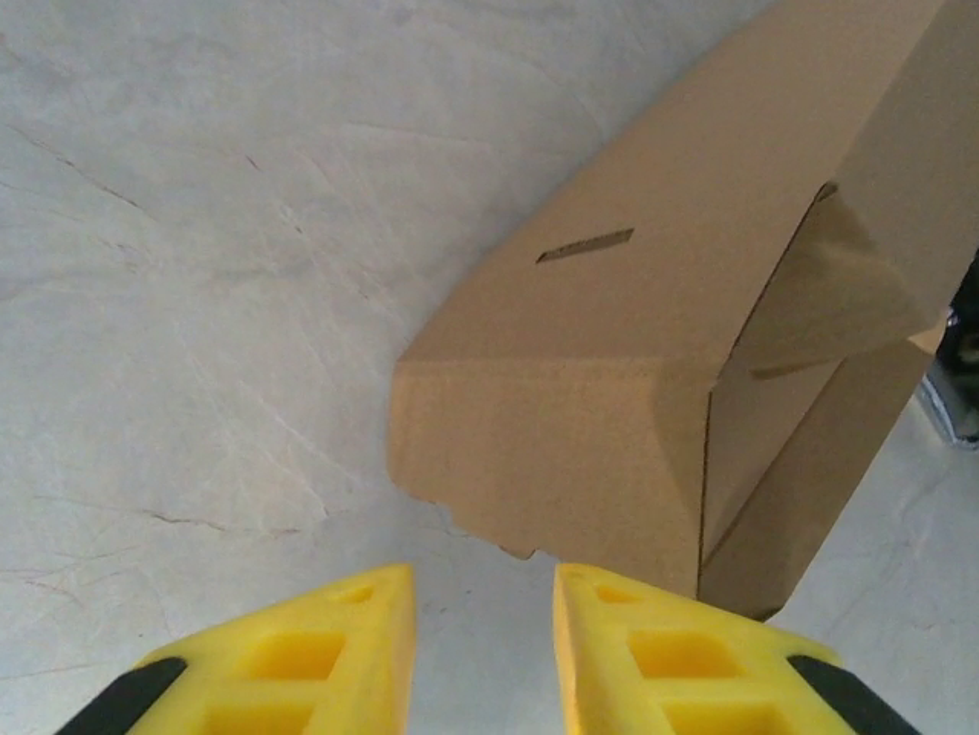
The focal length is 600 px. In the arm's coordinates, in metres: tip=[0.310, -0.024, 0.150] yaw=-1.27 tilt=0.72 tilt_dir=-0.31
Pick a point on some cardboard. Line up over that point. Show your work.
Cardboard: pixel (658, 391)
Spot straight below the gripper: (314, 512)
Error right in the image ≈ 0.033 m
Error up in the image ≈ 0.033 m
Image right, in the arm's axes = (cos(yaw), sin(yaw)) = (cos(-1.27), sin(-1.27)) = (0.296, -0.955)
Image up, in the arm's axes = (-sin(yaw), cos(yaw)) = (0.955, 0.296)
Move = error right * image right + error up * image up = 0.033 * (0.296, -0.955) + 0.033 * (0.955, 0.296) = (0.041, -0.022) m
Goal = tip + move = (0.310, -0.024) + (0.041, -0.022) = (0.351, -0.046) m
Length of the move = sqrt(0.041^2 + (-0.022)^2) = 0.047 m
Lined up already (within 0.02 m)? 0.047 >= 0.02, so no
